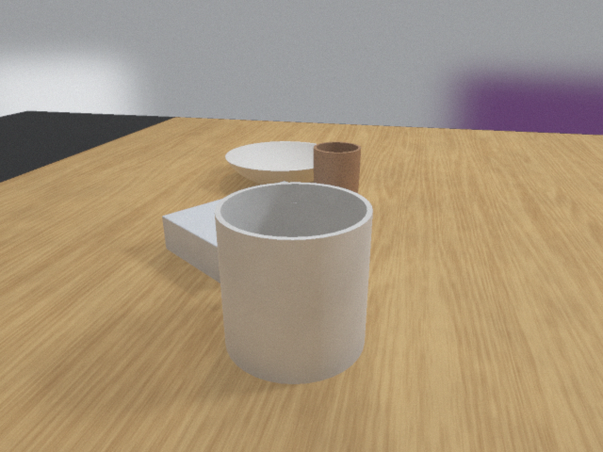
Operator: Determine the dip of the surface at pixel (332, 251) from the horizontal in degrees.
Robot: 90
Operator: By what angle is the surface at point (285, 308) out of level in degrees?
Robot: 90
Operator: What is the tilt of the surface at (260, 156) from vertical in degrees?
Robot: 46
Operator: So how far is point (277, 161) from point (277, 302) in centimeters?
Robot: 41.7
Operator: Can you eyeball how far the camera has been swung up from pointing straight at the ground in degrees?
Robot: 67
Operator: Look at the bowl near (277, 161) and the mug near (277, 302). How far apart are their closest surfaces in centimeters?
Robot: 17.4
